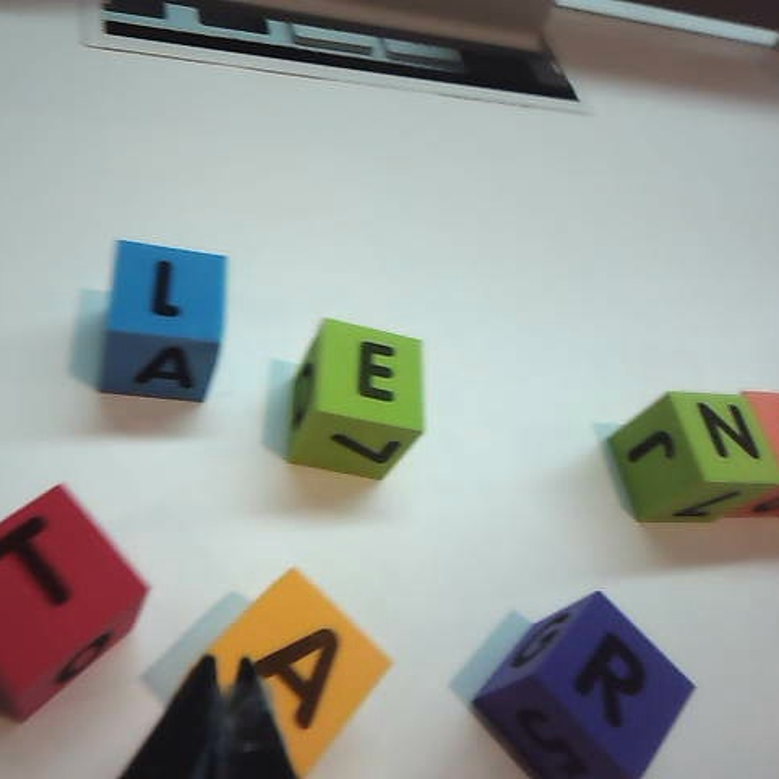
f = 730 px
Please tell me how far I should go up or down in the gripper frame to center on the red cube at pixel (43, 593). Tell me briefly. Shift 0.096 m down.
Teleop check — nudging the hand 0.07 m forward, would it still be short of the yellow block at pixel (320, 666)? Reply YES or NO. YES.
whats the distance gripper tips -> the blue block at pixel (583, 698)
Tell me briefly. I'd put it at 0.227 m.
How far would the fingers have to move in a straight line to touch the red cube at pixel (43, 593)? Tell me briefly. Around 0.168 m, I'd say.
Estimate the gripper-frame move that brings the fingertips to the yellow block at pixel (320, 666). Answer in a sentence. The gripper should go 0.017 m right, 0.128 m down and 0.113 m forward.
